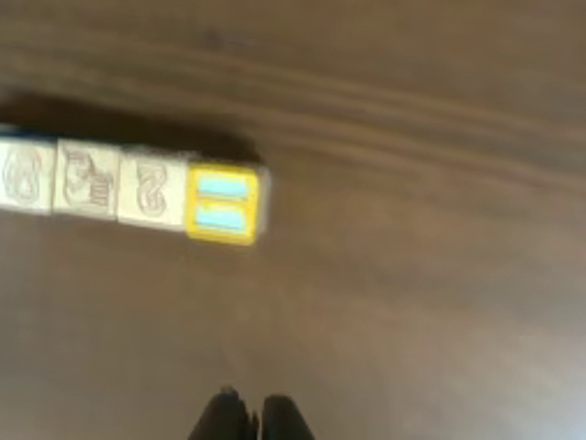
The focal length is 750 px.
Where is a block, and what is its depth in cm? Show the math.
Position in the image: (86, 172)
Opposite edges: (83, 217), (90, 145)
Size in pixels = √((90 - 83)² + (217 - 145)²) = 72 px
Real size ≈ 3.1 cm
Distance = focal length · real size / size in pixels = 750 · 3.1 / 72 = 32.3 cm
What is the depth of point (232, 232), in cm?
31.6
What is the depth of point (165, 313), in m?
0.358
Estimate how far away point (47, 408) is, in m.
0.374
